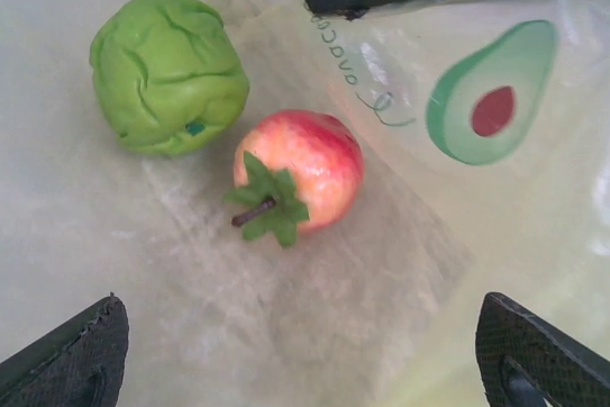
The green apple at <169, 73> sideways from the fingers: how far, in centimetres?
5.3 cm left

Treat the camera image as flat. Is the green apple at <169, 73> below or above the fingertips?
above

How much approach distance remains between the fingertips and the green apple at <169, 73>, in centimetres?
approximately 10.4 cm

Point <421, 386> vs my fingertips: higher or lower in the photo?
lower

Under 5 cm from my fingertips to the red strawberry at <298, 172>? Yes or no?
no

